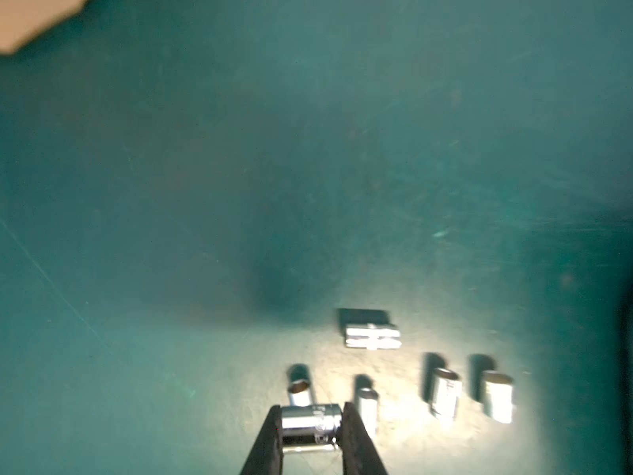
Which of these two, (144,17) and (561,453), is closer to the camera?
(144,17)

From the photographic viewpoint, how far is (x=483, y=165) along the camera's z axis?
0.422 feet

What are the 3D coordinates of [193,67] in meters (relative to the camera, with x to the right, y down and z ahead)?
(-0.056, -0.072, 0.122)

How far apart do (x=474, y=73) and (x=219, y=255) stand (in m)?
0.143

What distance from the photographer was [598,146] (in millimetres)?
130

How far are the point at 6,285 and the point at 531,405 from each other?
0.273 metres

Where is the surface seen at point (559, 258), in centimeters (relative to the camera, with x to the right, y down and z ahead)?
(12.1, 1.0, 13.3)

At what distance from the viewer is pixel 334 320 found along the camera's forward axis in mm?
133

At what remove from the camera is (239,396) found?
0.135m

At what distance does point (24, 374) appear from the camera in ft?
0.429

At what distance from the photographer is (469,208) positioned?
0.130 meters

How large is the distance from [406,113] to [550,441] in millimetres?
180

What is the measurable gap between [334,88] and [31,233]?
157 mm

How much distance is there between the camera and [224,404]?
0.135m

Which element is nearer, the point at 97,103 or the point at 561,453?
the point at 97,103

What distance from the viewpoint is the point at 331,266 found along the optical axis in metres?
0.130
